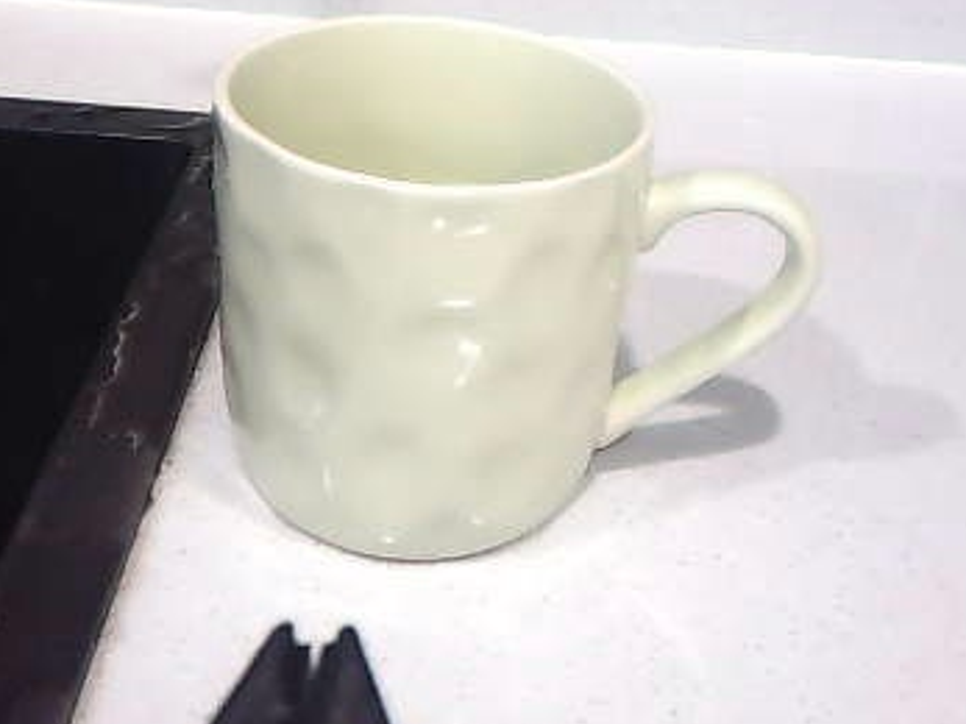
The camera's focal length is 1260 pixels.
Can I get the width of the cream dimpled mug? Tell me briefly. The true width of the cream dimpled mug is 12.4 cm.
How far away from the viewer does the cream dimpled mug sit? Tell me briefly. The cream dimpled mug lies at roughly 23.7 cm from the camera.
